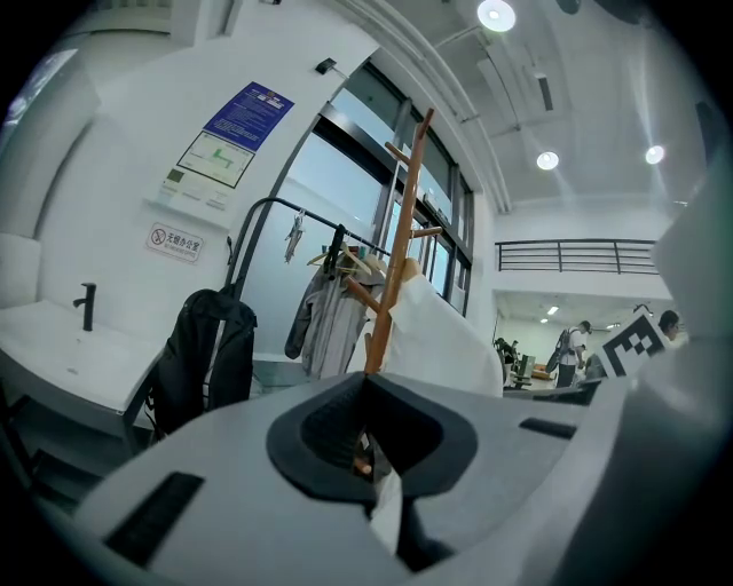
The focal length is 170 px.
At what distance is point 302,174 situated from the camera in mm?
1103

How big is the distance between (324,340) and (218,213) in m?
0.776

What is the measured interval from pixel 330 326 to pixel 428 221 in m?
1.839

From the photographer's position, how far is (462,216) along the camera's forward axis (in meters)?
3.274

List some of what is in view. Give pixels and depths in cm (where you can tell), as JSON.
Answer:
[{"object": "coat rack", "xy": [395, 264], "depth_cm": 33.5}, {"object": "garment", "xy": [451, 339]}]

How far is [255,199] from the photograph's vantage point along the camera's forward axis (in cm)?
63.6

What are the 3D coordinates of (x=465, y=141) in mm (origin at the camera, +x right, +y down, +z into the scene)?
(2013, -2955, 2489)

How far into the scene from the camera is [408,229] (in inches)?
13.68

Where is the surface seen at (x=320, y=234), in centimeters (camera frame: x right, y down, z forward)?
(-30.6, -39.0, 115.2)

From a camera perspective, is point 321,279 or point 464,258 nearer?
point 321,279

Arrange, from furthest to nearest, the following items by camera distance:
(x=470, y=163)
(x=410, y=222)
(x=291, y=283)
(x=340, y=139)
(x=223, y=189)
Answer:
(x=470, y=163) > (x=340, y=139) > (x=291, y=283) > (x=223, y=189) > (x=410, y=222)

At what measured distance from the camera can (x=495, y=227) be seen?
13.068 ft

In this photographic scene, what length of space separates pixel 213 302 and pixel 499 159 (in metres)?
5.091

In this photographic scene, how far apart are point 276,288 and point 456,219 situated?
3027 millimetres

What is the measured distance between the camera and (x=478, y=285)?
9.922 feet

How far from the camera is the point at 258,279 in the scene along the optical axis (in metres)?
0.929

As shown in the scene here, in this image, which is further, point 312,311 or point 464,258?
point 464,258

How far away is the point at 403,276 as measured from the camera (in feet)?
1.085
